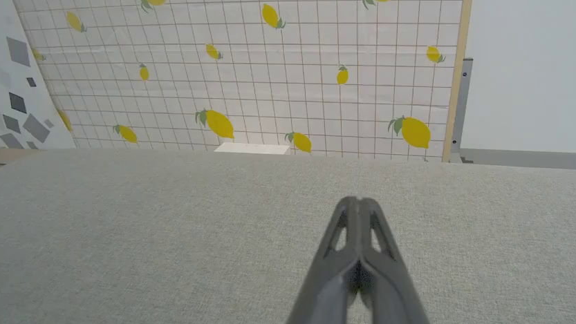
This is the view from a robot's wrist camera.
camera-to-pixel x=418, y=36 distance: 0.805m.
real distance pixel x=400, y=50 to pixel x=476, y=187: 0.568m.
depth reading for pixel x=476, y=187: 0.361m.
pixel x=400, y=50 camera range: 0.833m.
